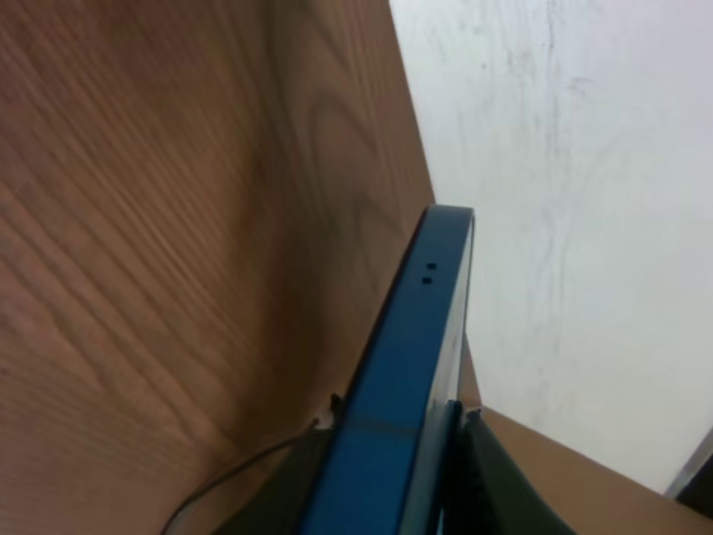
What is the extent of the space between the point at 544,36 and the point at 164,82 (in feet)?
0.84

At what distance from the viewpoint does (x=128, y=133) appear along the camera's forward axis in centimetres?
27.8

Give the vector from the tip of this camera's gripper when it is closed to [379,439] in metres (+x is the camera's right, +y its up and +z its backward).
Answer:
(-0.004, 0.009, 0.024)

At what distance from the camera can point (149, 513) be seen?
38.6cm

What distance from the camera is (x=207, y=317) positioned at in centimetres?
36.5

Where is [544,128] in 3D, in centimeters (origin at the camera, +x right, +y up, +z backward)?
(15.8, 11.7, -39.2)

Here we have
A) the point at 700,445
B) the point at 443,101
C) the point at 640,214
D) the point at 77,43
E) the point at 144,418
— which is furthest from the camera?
the point at 700,445

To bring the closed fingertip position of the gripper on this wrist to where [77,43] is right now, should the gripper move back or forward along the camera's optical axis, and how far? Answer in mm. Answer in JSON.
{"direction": "forward", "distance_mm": 151}

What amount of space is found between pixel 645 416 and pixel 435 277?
0.69m

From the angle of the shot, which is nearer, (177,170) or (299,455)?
(299,455)

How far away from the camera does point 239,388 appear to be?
418 mm

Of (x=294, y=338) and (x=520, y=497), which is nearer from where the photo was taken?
(x=520, y=497)

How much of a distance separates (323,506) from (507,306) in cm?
62.1

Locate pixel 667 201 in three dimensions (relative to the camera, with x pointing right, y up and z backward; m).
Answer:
(0.253, 0.054, -0.370)

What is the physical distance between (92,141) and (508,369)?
27.43 inches

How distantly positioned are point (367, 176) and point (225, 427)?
0.833 ft

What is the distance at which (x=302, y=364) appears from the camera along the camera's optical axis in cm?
47.3

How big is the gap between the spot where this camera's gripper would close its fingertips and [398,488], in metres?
0.03

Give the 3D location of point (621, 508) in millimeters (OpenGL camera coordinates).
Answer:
(452, -413, -780)

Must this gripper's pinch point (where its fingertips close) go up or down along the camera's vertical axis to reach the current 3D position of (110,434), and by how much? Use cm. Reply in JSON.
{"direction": "down", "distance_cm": 7.8}

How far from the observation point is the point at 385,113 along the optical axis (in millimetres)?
442

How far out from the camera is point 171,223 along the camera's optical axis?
12.50 inches

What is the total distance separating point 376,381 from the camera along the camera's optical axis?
0.256ft

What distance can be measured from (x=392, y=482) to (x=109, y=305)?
0.28 m

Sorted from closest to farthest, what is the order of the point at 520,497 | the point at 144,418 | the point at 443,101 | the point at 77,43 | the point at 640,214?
1. the point at 520,497
2. the point at 77,43
3. the point at 144,418
4. the point at 640,214
5. the point at 443,101

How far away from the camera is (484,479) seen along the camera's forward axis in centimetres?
6.7
